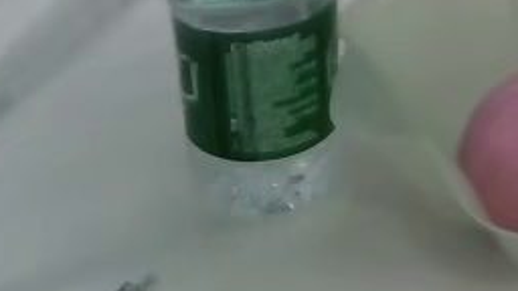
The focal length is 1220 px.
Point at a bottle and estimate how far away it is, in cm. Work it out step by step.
Position in the image: (255, 3)
Opposite edges: (179, 62), (334, 62)
Span in the image = 334 − 179 = 155 px
Physical span ≈ 5.5 cm
Depth = focal length × physical span / span in the image = 1220 × 5.5 / 155 = 43.3 cm
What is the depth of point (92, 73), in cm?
57.2
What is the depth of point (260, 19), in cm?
41.4
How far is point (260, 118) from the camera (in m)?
0.43
